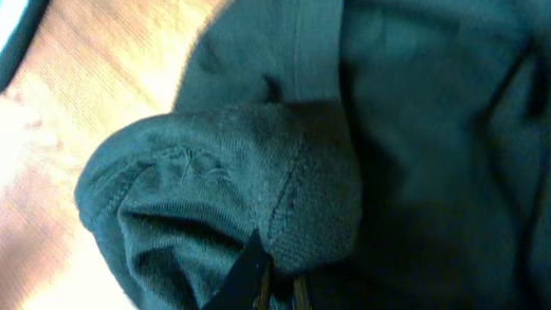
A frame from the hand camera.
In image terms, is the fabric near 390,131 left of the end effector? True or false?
false
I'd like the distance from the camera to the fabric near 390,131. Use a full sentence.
The photo places the fabric near 390,131 at a depth of 17.1 cm.
